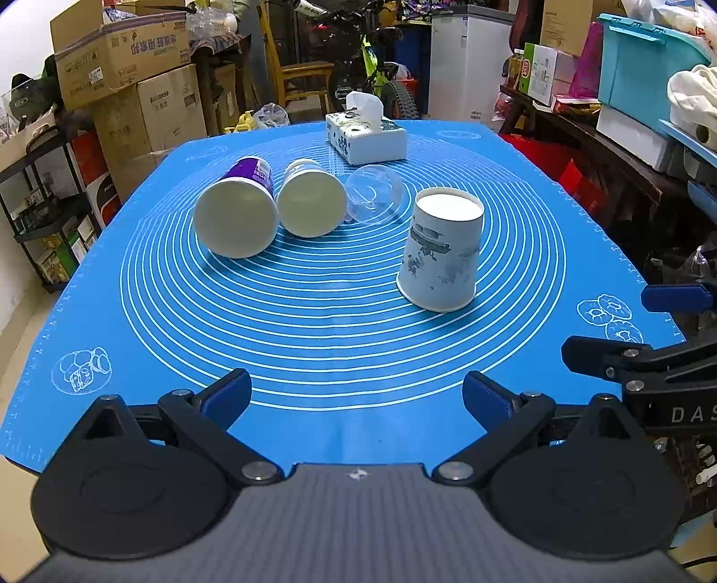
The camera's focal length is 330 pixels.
Q1. How much distance separates the camera from the surface at (399, 32)?
A. 83 cm B. 8 cm C. 38 cm D. 18 cm
A1. A

Q2. How much distance separates the camera from the surface at (545, 259)?
A. 49 cm B. 30 cm C. 18 cm D. 11 cm
A2. B

Q3. How much distance separates the camera from the surface at (145, 247)?
A. 17 cm B. 125 cm C. 33 cm D. 64 cm
A3. C

Q4. How much distance separates the camera from the surface at (115, 74)?
A. 59 cm B. 29 cm
A4. A

Q5. How much distance separates the camera from the surface at (214, 262)?
A. 14 cm B. 31 cm
A5. B

Q6. How much distance separates the camera from the surface at (233, 104)?
A. 149 cm B. 236 cm C. 94 cm
A6. A

